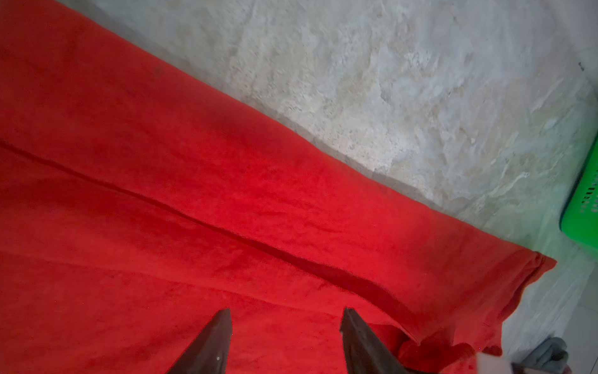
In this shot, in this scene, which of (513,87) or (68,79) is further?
(513,87)

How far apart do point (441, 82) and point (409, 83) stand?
0.042 metres

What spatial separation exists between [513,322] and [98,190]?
61.1 cm

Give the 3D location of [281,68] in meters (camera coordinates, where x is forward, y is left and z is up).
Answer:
(0.151, 0.013, 0.077)

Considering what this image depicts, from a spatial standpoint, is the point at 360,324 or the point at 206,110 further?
the point at 206,110

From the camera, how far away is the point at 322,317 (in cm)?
20.0

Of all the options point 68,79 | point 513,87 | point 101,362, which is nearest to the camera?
point 68,79

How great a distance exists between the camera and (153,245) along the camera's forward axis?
4.98 inches

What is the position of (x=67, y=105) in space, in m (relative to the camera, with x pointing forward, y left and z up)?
(0.105, 0.119, 0.039)

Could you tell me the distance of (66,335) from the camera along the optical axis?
0.117 m

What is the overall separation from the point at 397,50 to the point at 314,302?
217 millimetres

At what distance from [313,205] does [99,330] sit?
16.2 cm

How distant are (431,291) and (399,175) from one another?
15.6 centimetres

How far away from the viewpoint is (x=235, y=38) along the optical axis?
5.34 inches

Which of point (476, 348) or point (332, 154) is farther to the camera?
point (476, 348)

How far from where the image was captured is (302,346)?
0.195 metres

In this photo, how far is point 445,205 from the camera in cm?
25.3

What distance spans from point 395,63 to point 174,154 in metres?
0.188

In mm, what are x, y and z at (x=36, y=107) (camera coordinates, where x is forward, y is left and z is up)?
(100, 129, 37)

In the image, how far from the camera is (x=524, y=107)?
0.933ft

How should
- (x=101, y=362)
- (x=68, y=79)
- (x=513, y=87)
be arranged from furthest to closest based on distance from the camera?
(x=513, y=87)
(x=101, y=362)
(x=68, y=79)

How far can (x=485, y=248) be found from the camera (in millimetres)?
300

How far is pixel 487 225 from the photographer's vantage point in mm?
297
